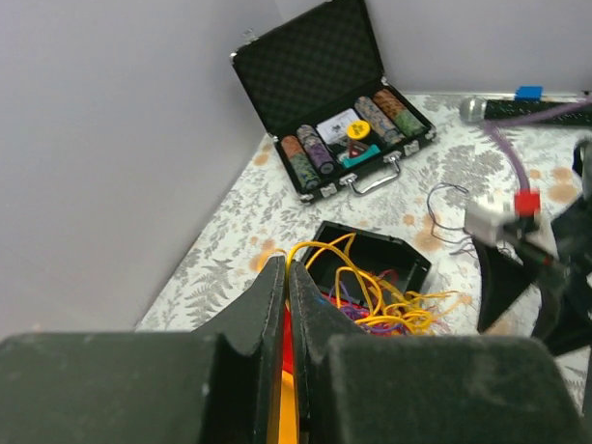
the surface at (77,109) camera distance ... 0.58 meters.
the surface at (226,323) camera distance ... 0.08 meters.
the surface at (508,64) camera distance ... 0.76 meters.
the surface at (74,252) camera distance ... 0.62 meters.
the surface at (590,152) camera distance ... 0.30 meters.
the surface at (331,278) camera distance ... 0.65 meters.
